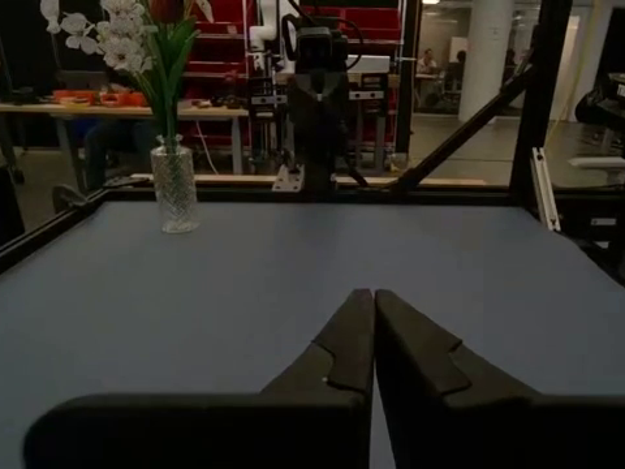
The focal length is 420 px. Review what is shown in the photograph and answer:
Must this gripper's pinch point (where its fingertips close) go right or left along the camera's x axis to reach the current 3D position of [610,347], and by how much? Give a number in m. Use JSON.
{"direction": "right", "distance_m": 0.255}

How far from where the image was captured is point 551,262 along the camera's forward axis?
0.527 m

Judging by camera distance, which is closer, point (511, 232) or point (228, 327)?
point (228, 327)

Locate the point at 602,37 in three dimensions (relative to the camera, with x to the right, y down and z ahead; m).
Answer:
(3.535, -2.408, 4.892)

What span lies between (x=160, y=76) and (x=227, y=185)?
0.971ft

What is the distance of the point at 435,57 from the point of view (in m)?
5.284

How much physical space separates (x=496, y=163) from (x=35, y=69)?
14.619ft

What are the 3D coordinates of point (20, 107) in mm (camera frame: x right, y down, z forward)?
(-1845, -803, 2778)

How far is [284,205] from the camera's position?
28.75 inches

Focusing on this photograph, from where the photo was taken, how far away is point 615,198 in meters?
0.719

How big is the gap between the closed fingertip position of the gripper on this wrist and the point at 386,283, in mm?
379

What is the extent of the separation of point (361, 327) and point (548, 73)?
0.729 metres

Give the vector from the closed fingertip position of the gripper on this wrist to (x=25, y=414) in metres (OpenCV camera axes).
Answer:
(-0.220, 0.108, 0.199)

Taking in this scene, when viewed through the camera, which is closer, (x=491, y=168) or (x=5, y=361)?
(x=5, y=361)

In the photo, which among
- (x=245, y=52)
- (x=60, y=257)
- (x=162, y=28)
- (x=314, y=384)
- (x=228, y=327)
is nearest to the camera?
(x=314, y=384)

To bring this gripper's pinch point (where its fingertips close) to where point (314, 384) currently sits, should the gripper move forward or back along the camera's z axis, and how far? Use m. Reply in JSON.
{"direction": "back", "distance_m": 0.047}

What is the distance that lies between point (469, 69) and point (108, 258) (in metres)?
5.664

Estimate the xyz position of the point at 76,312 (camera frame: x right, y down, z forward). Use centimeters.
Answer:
(-23.3, 7.7, 43.0)

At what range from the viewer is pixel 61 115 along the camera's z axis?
2.737 meters

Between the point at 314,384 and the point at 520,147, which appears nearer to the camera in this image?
the point at 314,384

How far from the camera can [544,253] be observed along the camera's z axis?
55.3cm

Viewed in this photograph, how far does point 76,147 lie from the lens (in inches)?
128.89

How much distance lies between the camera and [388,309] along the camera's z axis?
0.091 meters

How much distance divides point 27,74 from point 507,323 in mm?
4655

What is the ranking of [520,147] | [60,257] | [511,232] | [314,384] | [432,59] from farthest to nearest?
[432,59] → [520,147] → [511,232] → [60,257] → [314,384]

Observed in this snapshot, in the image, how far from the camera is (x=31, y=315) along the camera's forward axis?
426 mm

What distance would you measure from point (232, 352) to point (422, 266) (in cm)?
26.2
